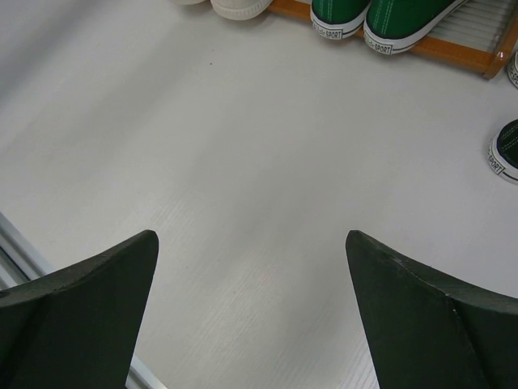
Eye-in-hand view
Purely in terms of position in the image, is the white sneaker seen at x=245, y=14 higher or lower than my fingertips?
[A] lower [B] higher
B
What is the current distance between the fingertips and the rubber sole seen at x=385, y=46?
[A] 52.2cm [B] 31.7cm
B
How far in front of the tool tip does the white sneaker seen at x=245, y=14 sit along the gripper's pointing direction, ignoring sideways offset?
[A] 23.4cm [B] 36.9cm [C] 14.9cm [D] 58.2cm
B
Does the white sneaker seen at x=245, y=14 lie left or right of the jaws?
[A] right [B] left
B
